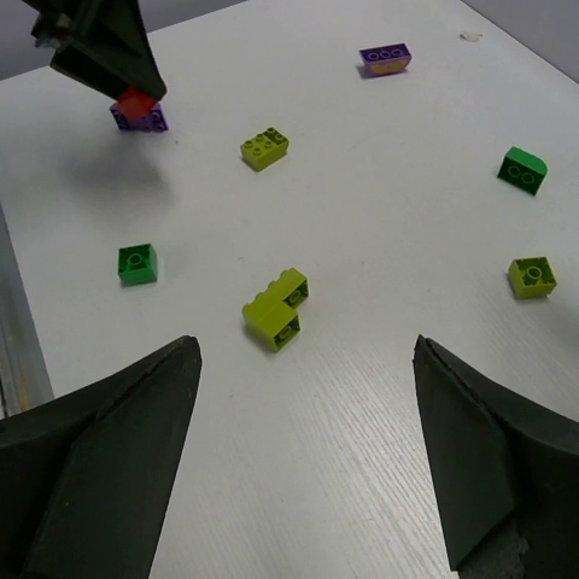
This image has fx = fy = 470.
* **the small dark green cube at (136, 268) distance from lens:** 45.6 cm
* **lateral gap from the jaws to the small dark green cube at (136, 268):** 17.9 cm to the left
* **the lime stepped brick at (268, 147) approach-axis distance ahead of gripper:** 38.6 cm
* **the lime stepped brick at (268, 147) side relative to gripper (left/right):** left
